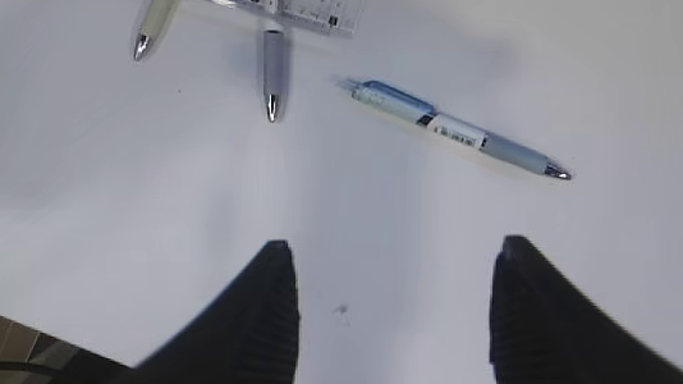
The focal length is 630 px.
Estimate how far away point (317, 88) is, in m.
0.386
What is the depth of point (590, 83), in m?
0.382
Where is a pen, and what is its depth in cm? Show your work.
Position in the image: (374, 94)
Opposite edges: (342, 79), (570, 175)
Apparent size = sqrt((570 - 342)^2 + (175 - 79)^2) = 247 px
True size ≈ 14.8 cm
Distance = focal length * true size / apparent size = 630 * 14.8 / 247 = 37.7 cm
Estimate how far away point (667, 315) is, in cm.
35.9
